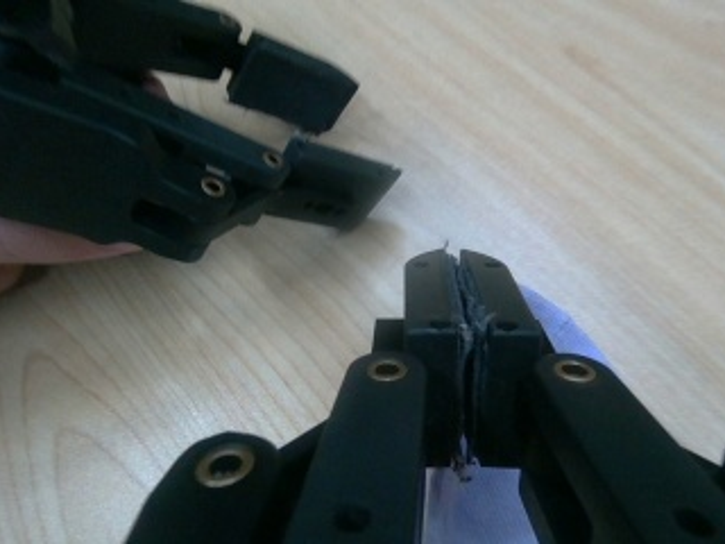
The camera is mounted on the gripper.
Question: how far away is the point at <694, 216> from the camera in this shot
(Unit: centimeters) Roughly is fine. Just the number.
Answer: 15

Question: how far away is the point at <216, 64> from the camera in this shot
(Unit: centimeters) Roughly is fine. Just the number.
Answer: 16

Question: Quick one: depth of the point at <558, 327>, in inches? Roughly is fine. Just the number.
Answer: 5

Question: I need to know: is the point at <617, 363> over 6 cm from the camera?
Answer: yep

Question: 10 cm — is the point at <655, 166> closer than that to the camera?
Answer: nope

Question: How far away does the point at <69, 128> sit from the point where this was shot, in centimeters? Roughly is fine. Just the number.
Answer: 9

